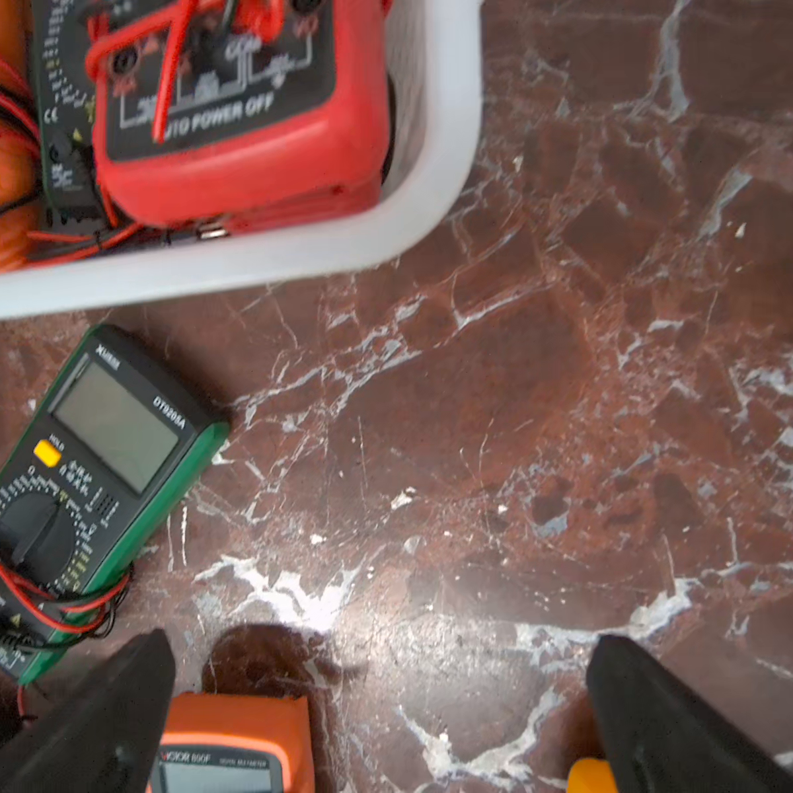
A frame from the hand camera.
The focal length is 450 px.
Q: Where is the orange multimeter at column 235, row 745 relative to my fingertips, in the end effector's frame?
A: Left by 67mm, down by 140mm, forward by 56mm
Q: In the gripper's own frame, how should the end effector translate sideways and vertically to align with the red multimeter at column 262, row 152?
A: Left by 32mm, up by 90mm
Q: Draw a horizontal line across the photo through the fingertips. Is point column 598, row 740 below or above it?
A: Below
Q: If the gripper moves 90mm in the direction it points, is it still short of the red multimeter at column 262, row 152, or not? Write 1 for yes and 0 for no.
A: 0
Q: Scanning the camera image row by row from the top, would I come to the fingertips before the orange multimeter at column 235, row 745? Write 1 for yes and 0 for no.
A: 1
